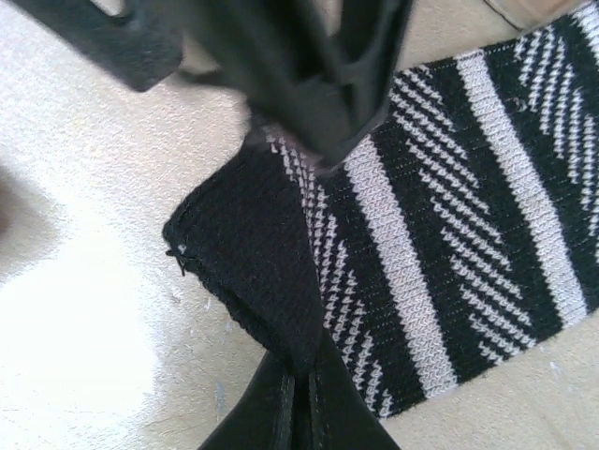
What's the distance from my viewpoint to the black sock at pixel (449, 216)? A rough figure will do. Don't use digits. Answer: ten centimetres
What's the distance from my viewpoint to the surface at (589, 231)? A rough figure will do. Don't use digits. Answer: eleven centimetres
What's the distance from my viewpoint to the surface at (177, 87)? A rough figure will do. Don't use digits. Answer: ten centimetres
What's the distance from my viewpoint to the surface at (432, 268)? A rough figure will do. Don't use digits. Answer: ten centimetres
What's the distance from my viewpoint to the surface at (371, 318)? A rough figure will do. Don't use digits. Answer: ten centimetres
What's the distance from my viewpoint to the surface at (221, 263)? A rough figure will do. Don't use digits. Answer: seven centimetres
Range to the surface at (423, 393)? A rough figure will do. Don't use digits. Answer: ten centimetres
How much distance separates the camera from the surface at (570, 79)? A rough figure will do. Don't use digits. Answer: eleven centimetres
